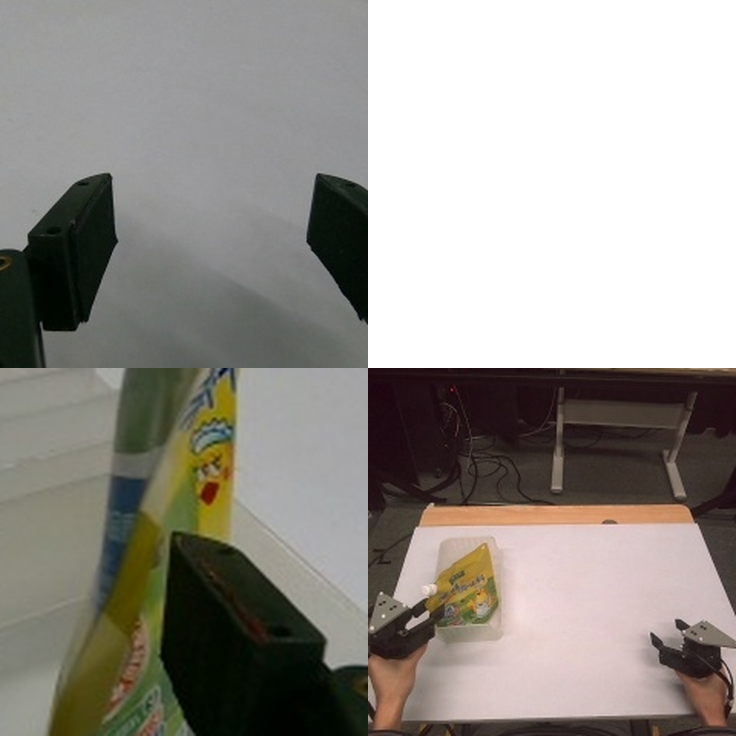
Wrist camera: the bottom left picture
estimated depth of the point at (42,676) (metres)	0.231
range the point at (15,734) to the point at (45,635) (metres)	0.044
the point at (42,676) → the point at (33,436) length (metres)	0.101
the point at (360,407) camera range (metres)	0.435
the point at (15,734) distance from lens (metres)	0.211
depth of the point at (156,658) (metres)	0.155
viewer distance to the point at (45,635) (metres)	0.243
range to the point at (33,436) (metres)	0.262
